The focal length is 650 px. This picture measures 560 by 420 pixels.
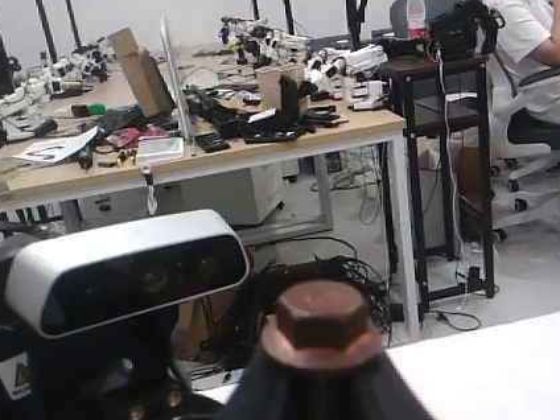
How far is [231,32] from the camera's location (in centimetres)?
370.8

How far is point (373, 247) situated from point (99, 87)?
61.91 inches

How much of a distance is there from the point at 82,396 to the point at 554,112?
7.221ft

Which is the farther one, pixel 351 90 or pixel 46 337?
pixel 351 90

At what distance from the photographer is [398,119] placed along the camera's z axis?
1716 millimetres

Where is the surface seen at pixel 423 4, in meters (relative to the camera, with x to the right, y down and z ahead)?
(0.459, -0.658, 2.072)

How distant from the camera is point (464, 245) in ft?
8.04

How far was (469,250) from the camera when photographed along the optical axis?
7.982 ft

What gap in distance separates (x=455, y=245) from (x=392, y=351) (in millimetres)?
1722

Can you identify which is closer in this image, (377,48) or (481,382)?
(481,382)

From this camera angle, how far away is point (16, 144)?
213.4cm

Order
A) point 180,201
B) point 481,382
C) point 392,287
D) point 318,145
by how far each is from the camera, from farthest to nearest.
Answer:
point 180,201, point 392,287, point 318,145, point 481,382

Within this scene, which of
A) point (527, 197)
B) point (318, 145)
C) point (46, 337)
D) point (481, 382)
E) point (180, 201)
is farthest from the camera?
point (180, 201)

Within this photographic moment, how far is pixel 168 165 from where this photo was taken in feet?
5.46

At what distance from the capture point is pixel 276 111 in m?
1.78

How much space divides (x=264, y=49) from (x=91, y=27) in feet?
4.54

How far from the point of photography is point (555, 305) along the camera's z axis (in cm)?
201.9

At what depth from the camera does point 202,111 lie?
6.836 ft

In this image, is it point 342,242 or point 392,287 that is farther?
point 342,242

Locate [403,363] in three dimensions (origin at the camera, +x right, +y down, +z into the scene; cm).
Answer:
(13.8, 17.2, 71.9)

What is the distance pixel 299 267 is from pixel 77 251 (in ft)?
6.26

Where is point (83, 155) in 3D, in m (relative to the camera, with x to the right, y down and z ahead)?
(-0.525, -0.147, 1.794)

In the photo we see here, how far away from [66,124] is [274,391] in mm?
2317
